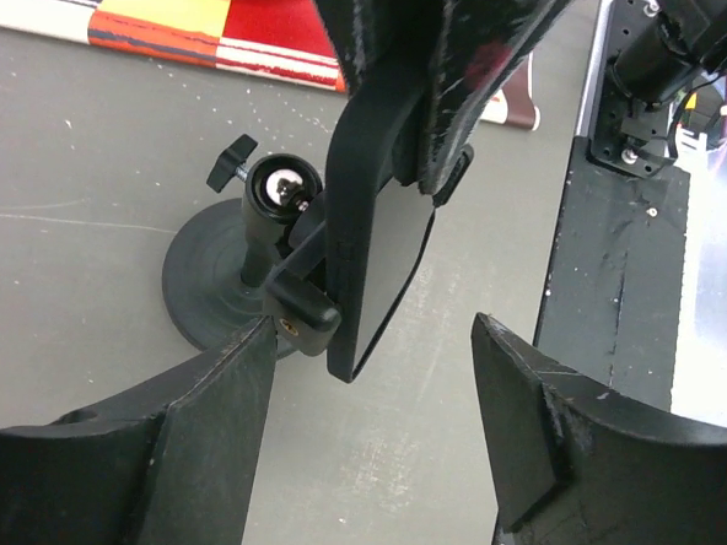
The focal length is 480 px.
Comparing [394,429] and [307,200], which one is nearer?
[307,200]

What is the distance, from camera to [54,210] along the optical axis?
1.061 ft

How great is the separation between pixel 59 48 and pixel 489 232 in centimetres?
35.4

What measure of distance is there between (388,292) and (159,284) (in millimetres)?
217

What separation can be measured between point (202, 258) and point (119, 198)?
77 mm

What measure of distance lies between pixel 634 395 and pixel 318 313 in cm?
32.1

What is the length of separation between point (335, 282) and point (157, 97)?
11.91 inches

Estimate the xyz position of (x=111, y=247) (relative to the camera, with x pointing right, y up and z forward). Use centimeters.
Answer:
(-17.1, 1.7, 32.4)

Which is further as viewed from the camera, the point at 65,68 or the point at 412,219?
the point at 65,68

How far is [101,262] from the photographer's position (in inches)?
12.61

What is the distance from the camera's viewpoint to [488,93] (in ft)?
0.348

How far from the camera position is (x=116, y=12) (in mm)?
356

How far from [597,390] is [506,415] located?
1.01 inches

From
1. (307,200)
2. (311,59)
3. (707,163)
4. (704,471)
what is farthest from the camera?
(707,163)

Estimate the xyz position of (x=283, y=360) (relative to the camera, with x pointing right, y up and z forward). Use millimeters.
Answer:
(-54, -59, 325)

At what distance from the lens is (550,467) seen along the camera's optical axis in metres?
0.082

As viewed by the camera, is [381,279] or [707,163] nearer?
[381,279]

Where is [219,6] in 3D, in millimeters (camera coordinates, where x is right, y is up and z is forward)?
(-116, 213, 380)

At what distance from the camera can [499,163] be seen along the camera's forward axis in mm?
397

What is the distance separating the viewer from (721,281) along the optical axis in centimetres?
40.3

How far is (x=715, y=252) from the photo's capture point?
0.410 metres

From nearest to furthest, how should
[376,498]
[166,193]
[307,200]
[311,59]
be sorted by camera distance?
[307,200], [376,498], [166,193], [311,59]

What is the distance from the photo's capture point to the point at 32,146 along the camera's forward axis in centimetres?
33.2
